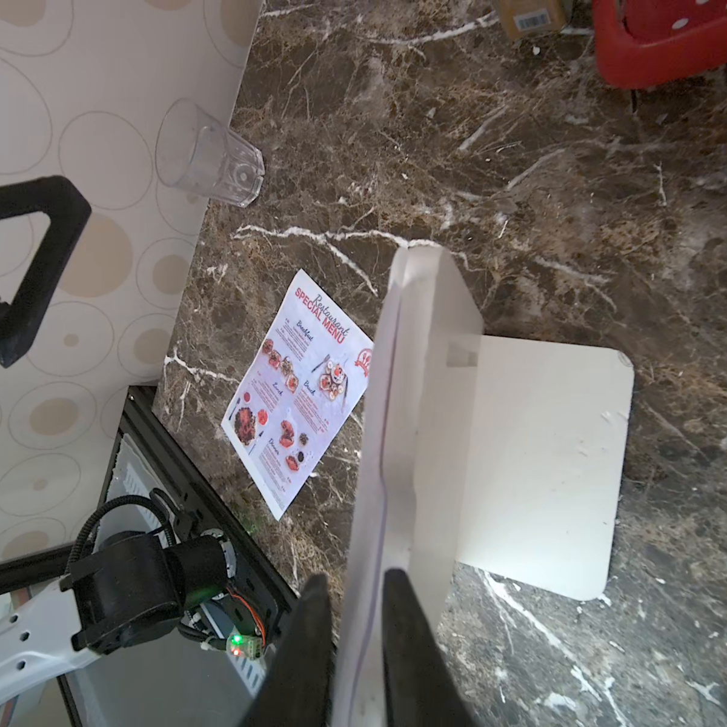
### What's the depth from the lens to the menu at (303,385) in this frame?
0.42 m.

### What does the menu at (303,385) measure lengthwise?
0.21 m.

